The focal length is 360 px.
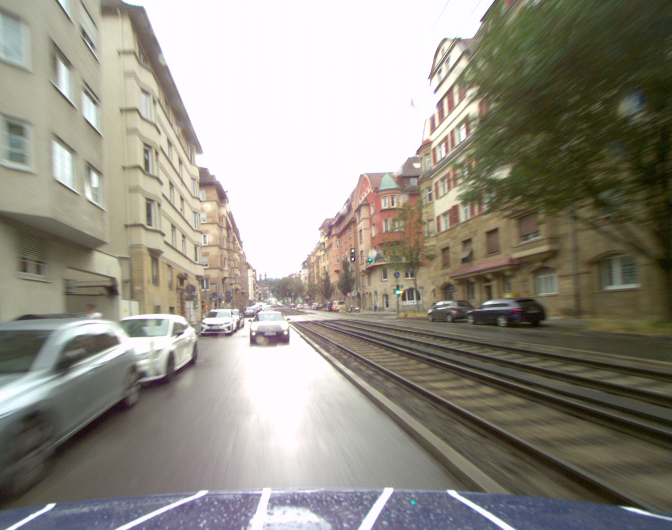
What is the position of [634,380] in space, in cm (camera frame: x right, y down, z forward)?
(544, 224, 774)

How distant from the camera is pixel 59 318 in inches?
343

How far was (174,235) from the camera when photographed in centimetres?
2600

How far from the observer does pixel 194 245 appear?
32.4 m

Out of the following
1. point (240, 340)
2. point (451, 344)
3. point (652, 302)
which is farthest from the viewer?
point (652, 302)

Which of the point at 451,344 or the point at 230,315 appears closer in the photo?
the point at 451,344

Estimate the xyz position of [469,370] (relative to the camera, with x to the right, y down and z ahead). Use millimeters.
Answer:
(2959, 2470, 8806)

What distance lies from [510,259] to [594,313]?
666cm

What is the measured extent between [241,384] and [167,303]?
16.9m

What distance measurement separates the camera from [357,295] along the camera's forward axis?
68032 mm

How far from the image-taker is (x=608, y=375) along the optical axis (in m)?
8.32

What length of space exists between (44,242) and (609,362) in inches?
596

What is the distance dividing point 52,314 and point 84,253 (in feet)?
10.1

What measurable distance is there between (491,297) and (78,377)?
97.6 feet

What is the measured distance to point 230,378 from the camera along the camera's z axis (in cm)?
780

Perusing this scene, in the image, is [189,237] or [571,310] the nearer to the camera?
[571,310]

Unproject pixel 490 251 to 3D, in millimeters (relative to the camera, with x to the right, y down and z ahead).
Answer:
(10867, -777, 29480)

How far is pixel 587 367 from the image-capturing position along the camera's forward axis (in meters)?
8.74

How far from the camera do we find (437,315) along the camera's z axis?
2665 centimetres

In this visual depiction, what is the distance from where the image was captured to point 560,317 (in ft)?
75.4

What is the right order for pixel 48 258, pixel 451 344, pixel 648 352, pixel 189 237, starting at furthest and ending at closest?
pixel 189 237, pixel 451 344, pixel 648 352, pixel 48 258

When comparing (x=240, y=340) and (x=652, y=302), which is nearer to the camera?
(x=240, y=340)

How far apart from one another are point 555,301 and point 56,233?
24838 millimetres
